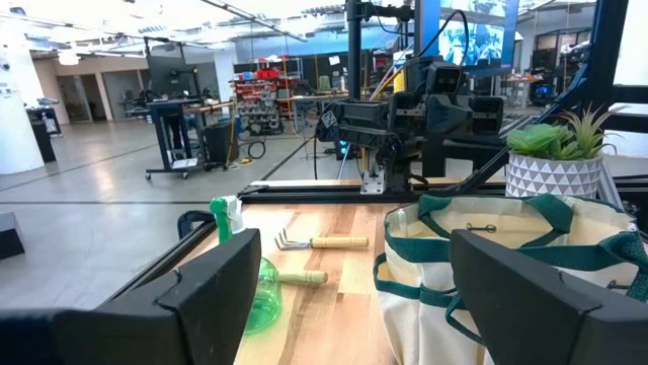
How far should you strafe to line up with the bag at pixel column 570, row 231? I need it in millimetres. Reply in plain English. The left/right gap between the gripper fingers and the bag at pixel column 570, row 231 measures 222 millimetres right.
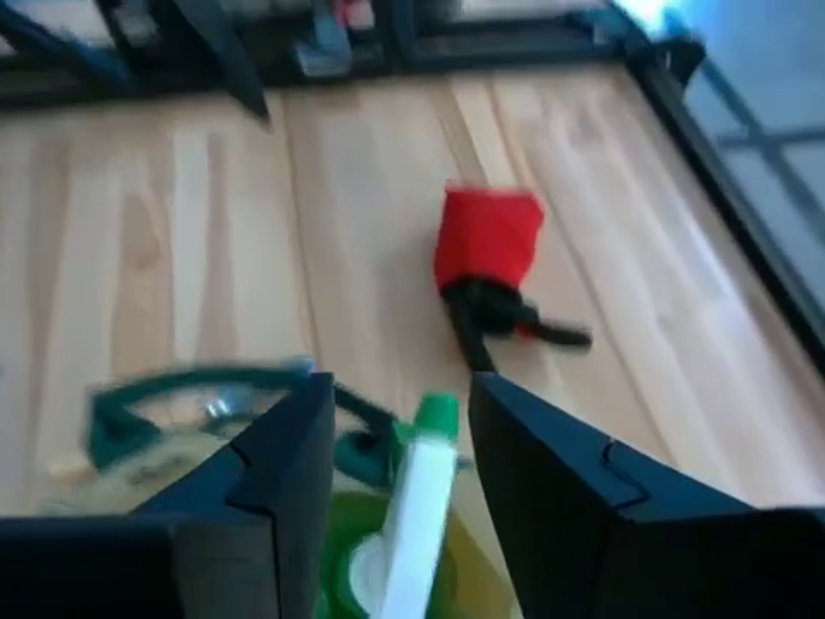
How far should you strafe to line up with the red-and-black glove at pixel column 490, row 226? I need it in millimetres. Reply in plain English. The left/right gap between the gripper fingers and the red-and-black glove at pixel column 490, row 226 measures 79 millimetres right.
